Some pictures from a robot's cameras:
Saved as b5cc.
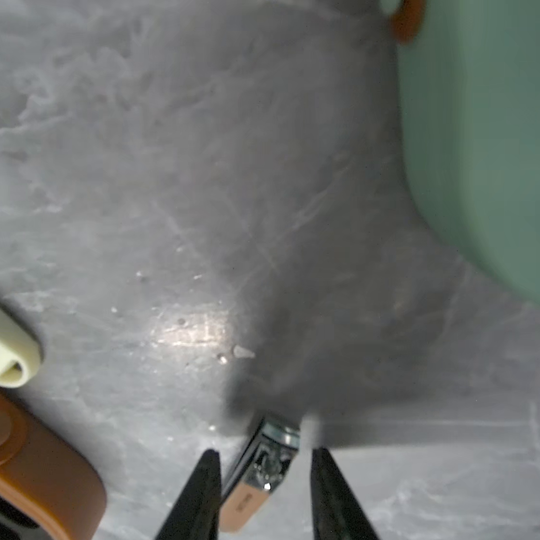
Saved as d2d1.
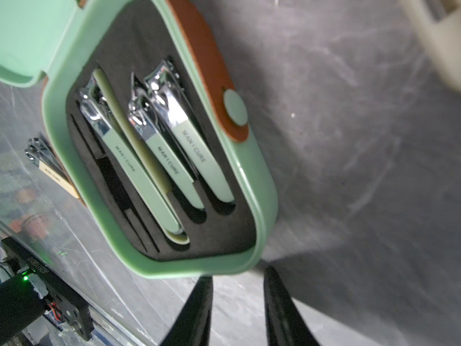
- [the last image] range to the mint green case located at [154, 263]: 11 centimetres.
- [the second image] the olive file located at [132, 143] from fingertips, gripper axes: Left: 4 centimetres, up: 6 centimetres, forward: 2 centimetres.
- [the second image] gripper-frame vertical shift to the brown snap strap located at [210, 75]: Up: 9 centimetres.
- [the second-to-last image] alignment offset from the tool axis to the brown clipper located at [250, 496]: Right: 0 centimetres, down: 2 centimetres.
